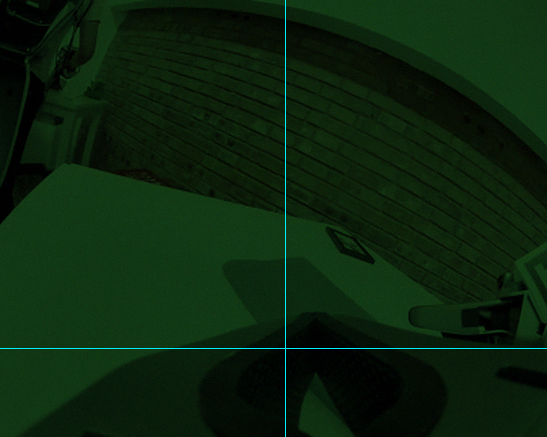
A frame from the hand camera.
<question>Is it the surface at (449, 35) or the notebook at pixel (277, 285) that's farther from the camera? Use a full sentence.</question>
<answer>Of the surface at (449, 35) and the notebook at pixel (277, 285), the more distant from the viewpoint is the surface at (449, 35).</answer>
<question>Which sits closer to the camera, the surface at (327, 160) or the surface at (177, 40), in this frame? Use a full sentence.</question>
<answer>Comparing how far the surface at (327, 160) and the surface at (177, 40) are from the camera, the nearer is the surface at (327, 160).</answer>
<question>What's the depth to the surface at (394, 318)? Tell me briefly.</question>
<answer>The surface at (394, 318) sits 30.0cm from the camera.</answer>
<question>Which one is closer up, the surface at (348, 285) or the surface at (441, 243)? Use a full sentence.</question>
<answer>Of the surface at (348, 285) and the surface at (441, 243), the one in front from the camera's view is the surface at (348, 285).</answer>
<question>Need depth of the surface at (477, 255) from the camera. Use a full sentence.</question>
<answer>The distance between the camera and the surface at (477, 255) comes out to 58.1cm.</answer>
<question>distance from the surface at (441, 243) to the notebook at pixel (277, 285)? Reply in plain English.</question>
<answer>Straight-line distance, the surface at (441, 243) to the notebook at pixel (277, 285): 73.1cm.</answer>
